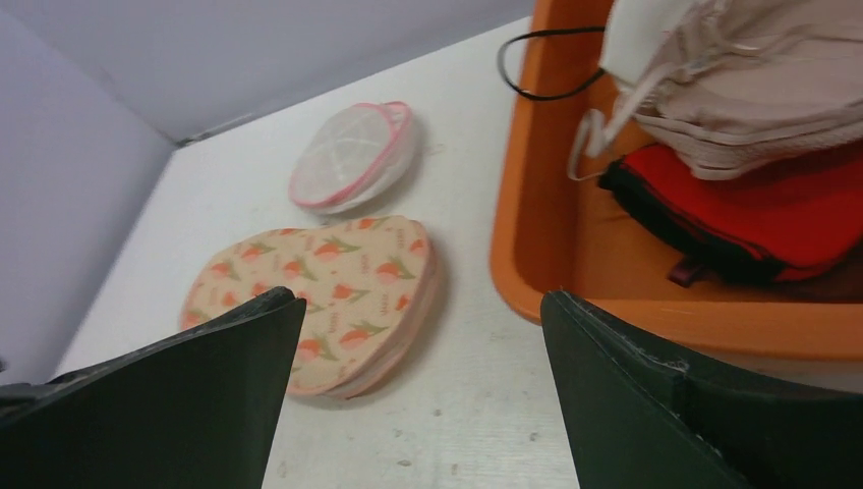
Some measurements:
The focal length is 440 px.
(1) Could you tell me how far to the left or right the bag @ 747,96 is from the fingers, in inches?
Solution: 8.0 in right.
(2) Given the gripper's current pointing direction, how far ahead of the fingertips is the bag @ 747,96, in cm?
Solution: Looks like 16.3 cm.
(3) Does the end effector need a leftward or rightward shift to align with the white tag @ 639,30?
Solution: Right, that's it.
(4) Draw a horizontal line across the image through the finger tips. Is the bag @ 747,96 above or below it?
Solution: The bag @ 747,96 appears above the finger tips in the image.
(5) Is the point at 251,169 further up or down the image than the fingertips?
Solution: In the image, the point at 251,169 appears further up.
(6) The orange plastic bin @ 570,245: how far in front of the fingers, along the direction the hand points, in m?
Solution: 0.144 m along the approach axis.
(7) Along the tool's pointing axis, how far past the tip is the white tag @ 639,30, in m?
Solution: Around 0.261 m to go.
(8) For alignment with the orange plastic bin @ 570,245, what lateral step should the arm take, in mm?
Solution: I'd say 117 mm right.
